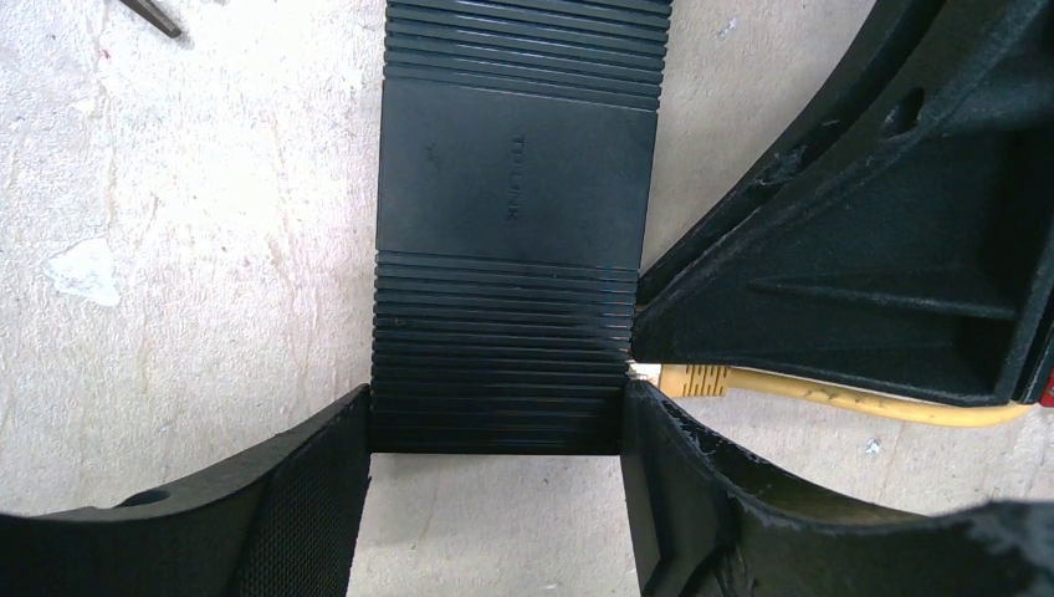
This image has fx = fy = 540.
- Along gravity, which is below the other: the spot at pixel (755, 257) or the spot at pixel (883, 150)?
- the spot at pixel (755, 257)
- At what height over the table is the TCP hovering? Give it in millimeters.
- around 15mm
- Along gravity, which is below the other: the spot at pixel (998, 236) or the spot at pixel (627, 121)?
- the spot at pixel (627, 121)
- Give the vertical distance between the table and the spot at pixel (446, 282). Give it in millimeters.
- around 26mm
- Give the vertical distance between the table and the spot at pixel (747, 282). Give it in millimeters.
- around 43mm
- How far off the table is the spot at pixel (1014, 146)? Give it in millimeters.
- around 74mm
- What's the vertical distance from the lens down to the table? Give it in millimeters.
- around 155mm
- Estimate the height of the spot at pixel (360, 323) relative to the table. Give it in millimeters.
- around 0mm
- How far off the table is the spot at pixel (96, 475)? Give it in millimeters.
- around 0mm
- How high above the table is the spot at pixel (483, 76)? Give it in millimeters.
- around 25mm
